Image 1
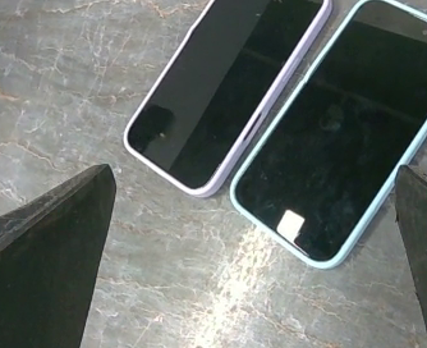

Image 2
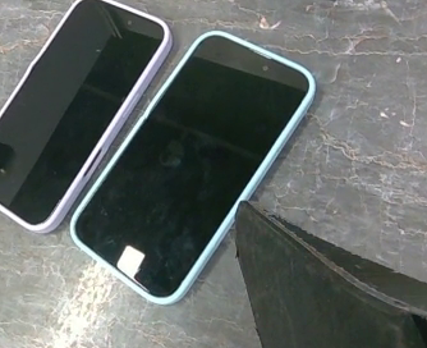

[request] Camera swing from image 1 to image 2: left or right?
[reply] right
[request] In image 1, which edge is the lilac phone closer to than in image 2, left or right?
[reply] right
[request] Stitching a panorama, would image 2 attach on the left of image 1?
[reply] no
